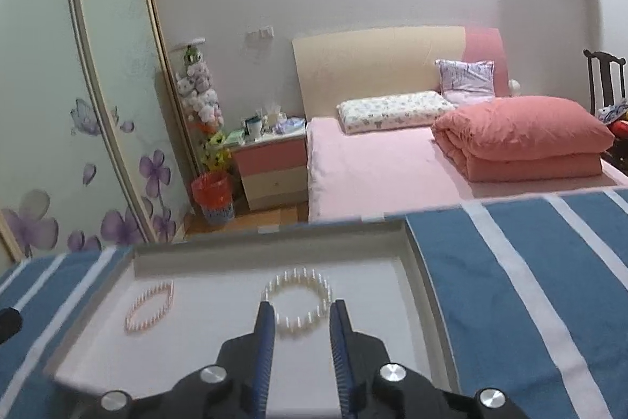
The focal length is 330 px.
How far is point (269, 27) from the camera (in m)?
1.844
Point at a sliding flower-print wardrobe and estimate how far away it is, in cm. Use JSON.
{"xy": [45, 108], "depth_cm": 94.2}
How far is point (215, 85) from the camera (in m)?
2.043
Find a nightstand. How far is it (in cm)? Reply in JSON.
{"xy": [271, 163], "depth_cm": 196.9}
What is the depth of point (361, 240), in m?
0.331
